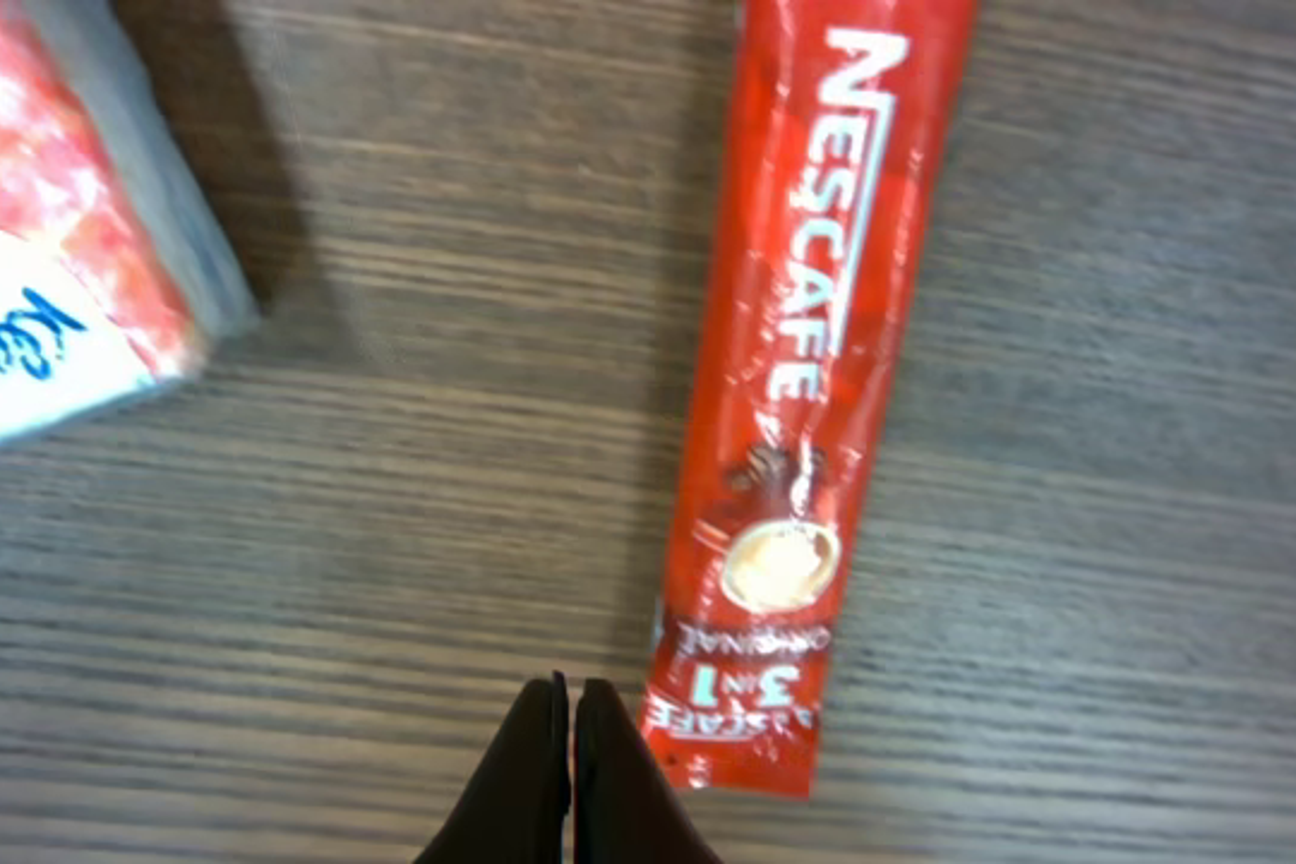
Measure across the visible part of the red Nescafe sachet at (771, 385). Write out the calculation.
Real span ≈ 2.7 cm
Edge pixels: (696, 375), (883, 402)
Apparent span = √((883 - 696)² + (402 - 375)²) = 189 px
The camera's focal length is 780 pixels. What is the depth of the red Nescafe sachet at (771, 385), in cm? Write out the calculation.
Depth = focal length · real span / apparent span = 780 · 2.7 / 189 = 11.1 cm
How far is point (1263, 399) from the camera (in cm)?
12.1
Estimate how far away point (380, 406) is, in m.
0.12
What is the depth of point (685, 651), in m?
0.12
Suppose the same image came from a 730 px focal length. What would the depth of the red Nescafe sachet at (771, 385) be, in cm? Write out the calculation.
Depth = focal length · real span / apparent span = 730 · 2.7 / 189 = 10.4 cm
